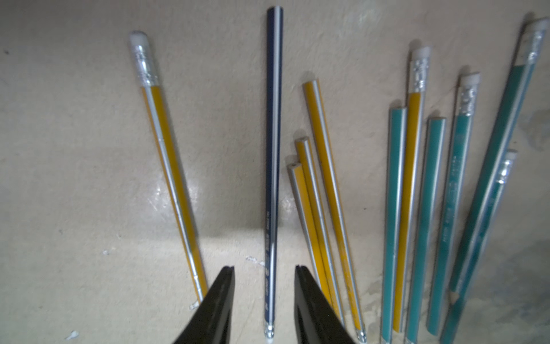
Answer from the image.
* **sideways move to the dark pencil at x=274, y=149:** 0.003 meters right
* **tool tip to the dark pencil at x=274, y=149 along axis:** 0.026 meters
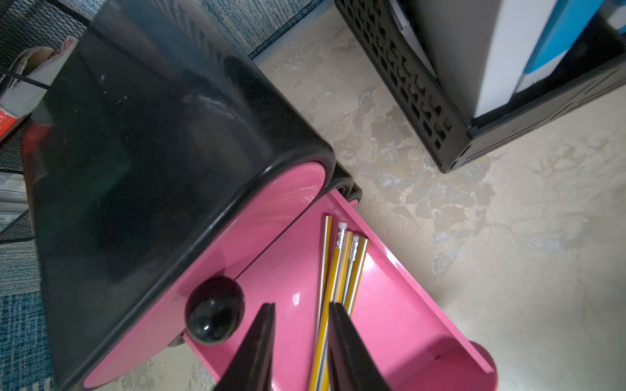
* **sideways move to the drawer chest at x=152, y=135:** 0.077 meters left
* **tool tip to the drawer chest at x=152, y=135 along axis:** 0.049 meters
